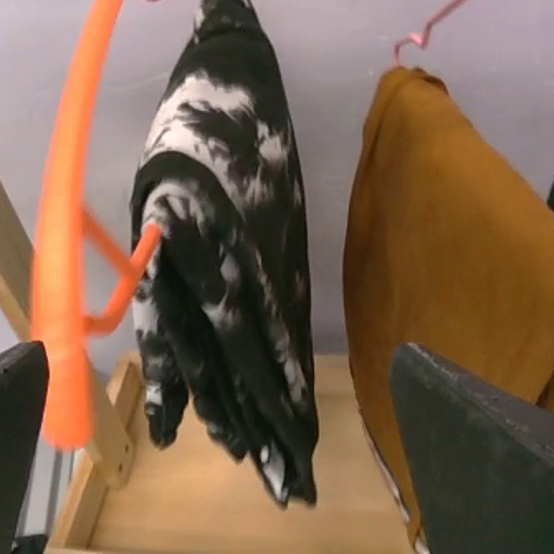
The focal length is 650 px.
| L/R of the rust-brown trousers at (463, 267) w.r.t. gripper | right |
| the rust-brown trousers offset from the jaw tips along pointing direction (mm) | 138 |
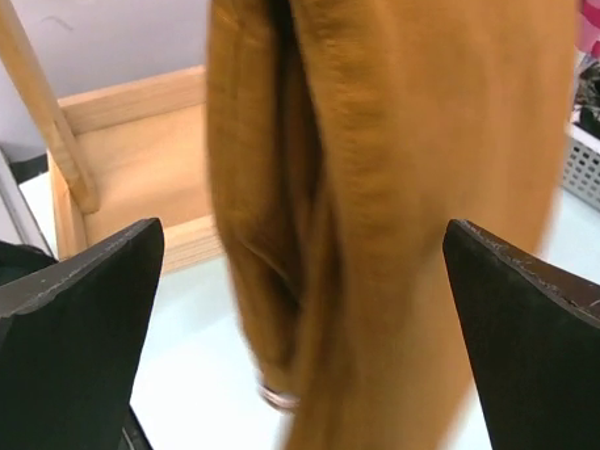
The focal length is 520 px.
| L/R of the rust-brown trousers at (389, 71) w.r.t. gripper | right |
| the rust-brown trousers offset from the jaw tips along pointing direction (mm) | 6 |
